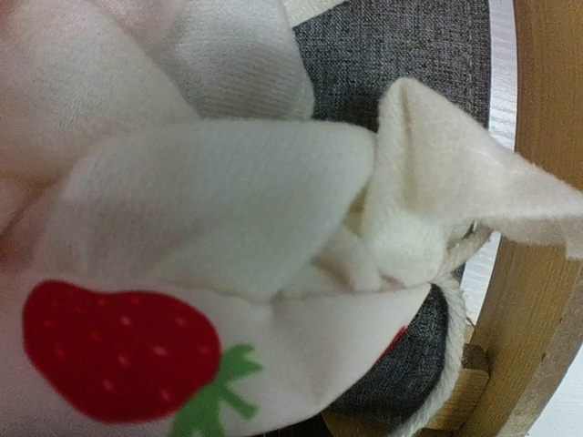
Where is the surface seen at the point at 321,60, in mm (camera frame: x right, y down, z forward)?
(11, -43, 80)

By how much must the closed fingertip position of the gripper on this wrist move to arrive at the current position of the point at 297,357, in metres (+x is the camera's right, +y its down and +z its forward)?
(0.003, -0.025, -0.039)

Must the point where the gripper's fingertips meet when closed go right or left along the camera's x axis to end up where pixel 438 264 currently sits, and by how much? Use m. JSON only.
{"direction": "right", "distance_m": 0.033}

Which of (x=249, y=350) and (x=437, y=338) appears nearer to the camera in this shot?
(x=249, y=350)

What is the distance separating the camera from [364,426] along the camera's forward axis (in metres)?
0.085

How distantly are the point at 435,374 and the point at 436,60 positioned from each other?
0.090 m

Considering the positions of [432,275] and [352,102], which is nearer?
[432,275]

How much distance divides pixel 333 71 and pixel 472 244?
0.193ft

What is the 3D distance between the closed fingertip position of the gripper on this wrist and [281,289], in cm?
5.1

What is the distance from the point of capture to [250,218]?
0.060 metres

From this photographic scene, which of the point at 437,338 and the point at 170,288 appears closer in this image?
the point at 170,288

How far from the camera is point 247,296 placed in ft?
0.194

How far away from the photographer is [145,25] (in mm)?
70

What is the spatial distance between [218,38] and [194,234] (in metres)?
0.055

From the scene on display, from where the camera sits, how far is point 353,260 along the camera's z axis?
0.198 ft

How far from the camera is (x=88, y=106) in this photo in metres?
0.060

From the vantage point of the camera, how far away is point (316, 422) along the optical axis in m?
0.061

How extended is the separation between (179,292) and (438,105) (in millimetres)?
63

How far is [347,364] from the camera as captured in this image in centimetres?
5.4

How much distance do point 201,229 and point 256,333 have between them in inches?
0.90

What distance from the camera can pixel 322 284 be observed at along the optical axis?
0.060 meters

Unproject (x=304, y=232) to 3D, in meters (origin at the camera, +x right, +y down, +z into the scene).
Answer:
(0.004, 0.004, 0.060)

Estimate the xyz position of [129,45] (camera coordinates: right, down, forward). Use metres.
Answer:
(-0.037, -0.041, 0.061)
